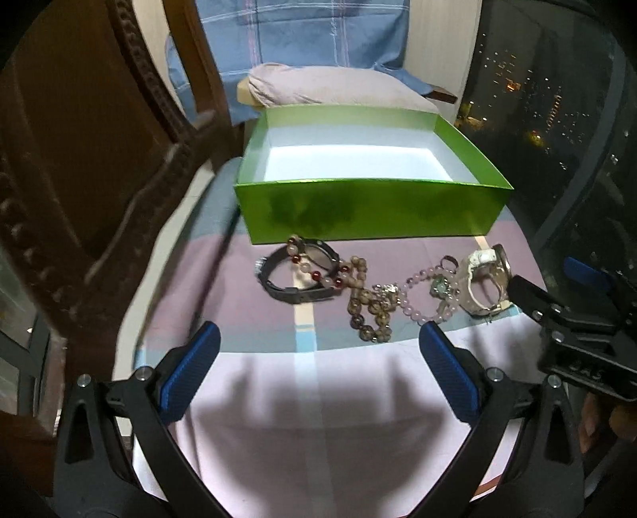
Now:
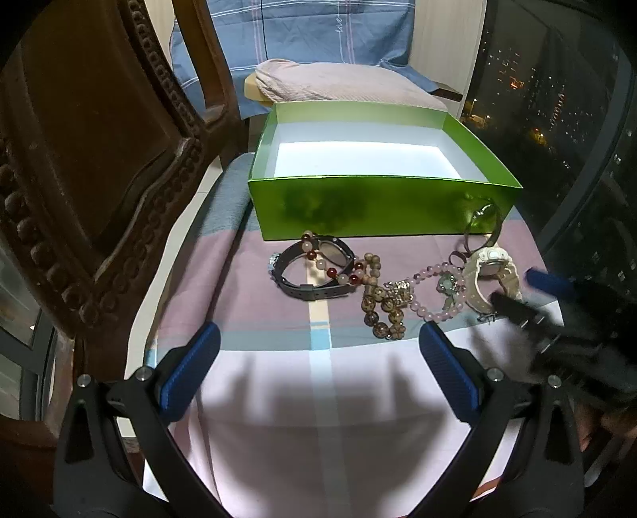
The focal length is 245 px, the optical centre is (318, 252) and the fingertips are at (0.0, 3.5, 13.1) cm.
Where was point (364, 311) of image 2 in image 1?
[349, 313]
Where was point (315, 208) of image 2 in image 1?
[302, 212]
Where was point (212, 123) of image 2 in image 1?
[202, 128]
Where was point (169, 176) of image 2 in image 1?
[159, 181]
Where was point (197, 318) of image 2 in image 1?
[185, 320]
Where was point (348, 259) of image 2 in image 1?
[333, 262]
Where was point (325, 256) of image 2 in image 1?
[311, 259]
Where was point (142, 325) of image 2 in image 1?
[131, 326]
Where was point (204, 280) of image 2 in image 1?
[192, 283]
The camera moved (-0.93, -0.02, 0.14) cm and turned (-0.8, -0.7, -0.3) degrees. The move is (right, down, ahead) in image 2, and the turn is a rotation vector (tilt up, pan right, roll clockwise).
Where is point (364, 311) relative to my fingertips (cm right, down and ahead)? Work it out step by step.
Same point in image 1: (349, 313)
Lens distortion: small
Corrected for the turn = (349, 313) rotated by (0.8, 0.7, 0.3) degrees = (352, 310)
Parallax in x = 352 - 364 = -12 px
Pixels from centre = 352 - 318 = 34 px
Depth = (focal length × move right - pixels from centre × move ahead) / parallax = (245 × (-0.93) - 34 × 0.14) / (-12) = (-227.85 - 4.76) / (-12) = -232.61 / (-12) = 19.4 cm
Right of the camera = (x - centre x) × depth / focal length = (364 - 318) × 19.4 / 245 = 3.6 cm
Down from the camera = (y - centre y) × depth / focal length = (311 - 252) × 19.4 / 245 = 4.7 cm
Offset = (right, down, depth) - fingertips = (3.6, 4.7, 19.4) - (0.0, 3.5, 13.1) = (3.6, 1.2, 6.3) cm
Between the fingers? no
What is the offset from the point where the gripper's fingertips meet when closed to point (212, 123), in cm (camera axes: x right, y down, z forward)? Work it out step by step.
Same point in image 1: (202, 128)
Lens distortion: too large to triangulate
Estimated depth ≈ 21.1 cm
Right of the camera ≈ -11.0 cm
Down from the camera ≈ -13.4 cm
Offset = (right, down, depth) - fingertips = (-11.0, -13.4, 21.1) - (0.0, 3.5, 13.1) = (-11.0, -16.9, 8.0) cm
Between the fingers? no
